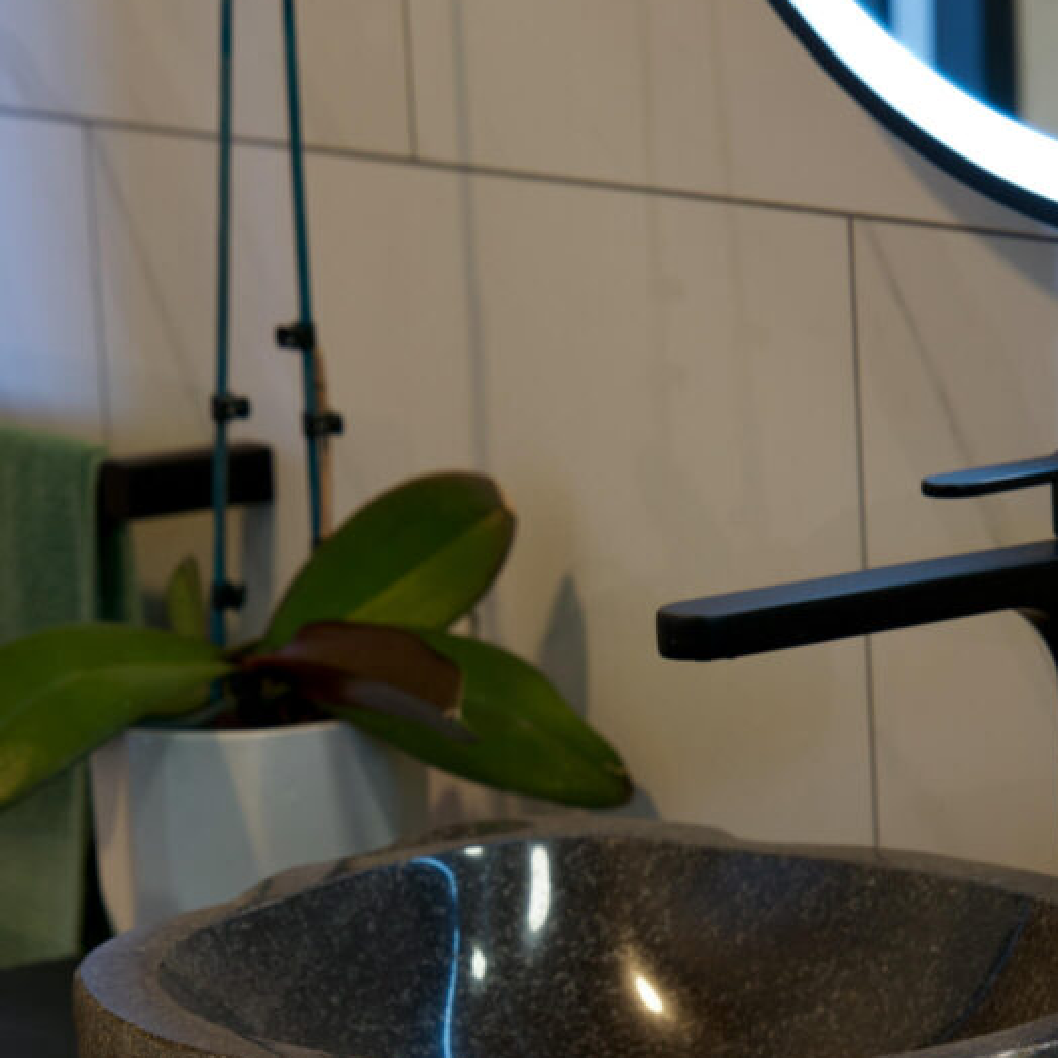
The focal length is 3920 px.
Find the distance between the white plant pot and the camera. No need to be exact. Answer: 1.7 metres
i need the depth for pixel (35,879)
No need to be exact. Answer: 1.9 metres
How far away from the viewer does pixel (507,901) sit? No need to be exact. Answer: 1.5 metres
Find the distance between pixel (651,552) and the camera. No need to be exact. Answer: 1.7 metres
